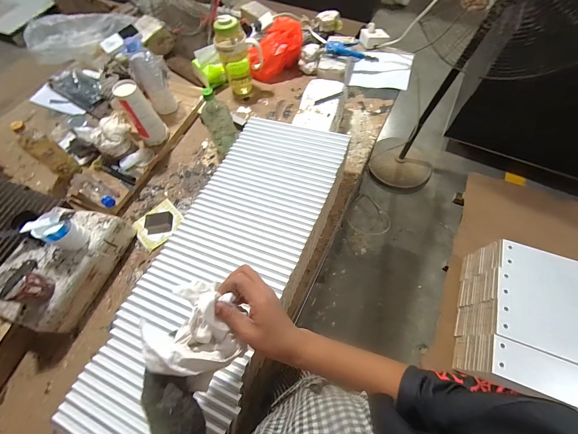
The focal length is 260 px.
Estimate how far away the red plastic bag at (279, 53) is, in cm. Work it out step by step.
Edge pixels: (300, 22), (254, 79)
Actual size across the line of sight ≈ 24.4 cm
Size in the image = √((300 - 254)² + (79 - 22)²) = 73 px
Depth = focal length × actual size / size in the image = 260 × 24.4 / 73 = 86.9 cm
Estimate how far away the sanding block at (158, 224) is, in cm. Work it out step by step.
Edge pixels: (144, 223), (172, 223)
Actual size across the line of sight ≈ 7.5 cm
Size in the image = 172 - 144 = 28 px
Depth = focal length × actual size / size in the image = 260 × 7.5 / 28 = 69.6 cm
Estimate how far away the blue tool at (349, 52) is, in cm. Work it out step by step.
Edge pixels: (324, 48), (378, 58)
Actual size across the line of sight ≈ 18.0 cm
Size in the image = √((378 - 324)² + (58 - 48)²) = 55 px
Depth = focal length × actual size / size in the image = 260 × 18.0 / 55 = 85.1 cm
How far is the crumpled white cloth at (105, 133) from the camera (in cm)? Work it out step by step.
Edge pixels: (82, 140), (128, 123)
Actual size across the line of sight ≈ 13.4 cm
Size in the image = √((128 - 82)² + (140 - 123)²) = 49 px
Depth = focal length × actual size / size in the image = 260 × 13.4 / 49 = 71.1 cm
